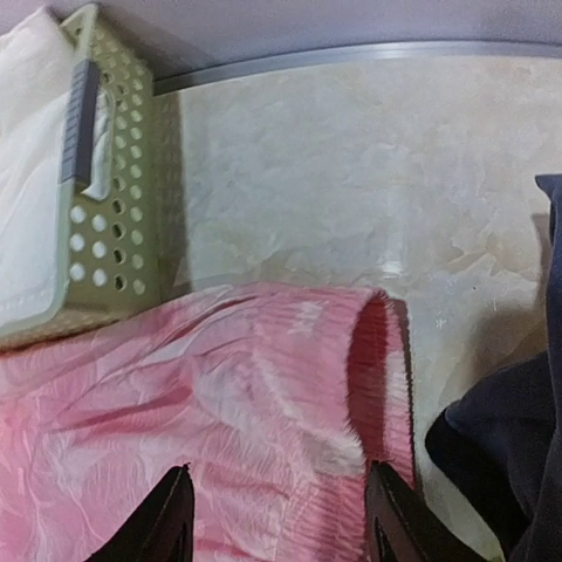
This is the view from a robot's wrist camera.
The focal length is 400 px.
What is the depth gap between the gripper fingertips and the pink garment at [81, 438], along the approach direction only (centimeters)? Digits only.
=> 11.7
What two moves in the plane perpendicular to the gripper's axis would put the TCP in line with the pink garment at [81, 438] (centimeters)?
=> 14.0 to the left, 12.1 down
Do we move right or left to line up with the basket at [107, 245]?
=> left
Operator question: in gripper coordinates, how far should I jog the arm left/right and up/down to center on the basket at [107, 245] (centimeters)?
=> 8.8 to the left, 2.1 up
